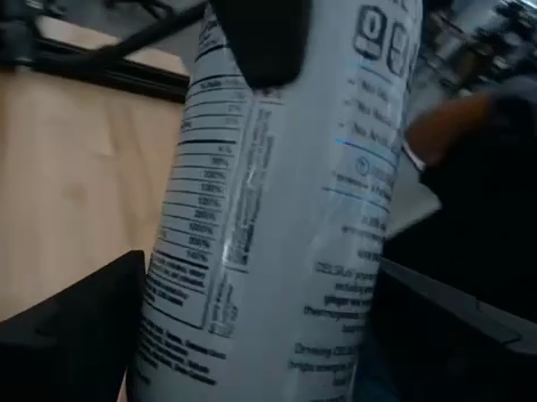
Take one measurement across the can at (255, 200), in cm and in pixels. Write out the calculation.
Actual size ~ 5.1 cm
Edges: (168, 183), (385, 226)
Size in pixels = sqrt((385 - 168)**2 + (226 - 183)**2) = 221 px
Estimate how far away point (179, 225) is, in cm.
8.4
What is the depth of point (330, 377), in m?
0.080
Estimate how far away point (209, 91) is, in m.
0.083
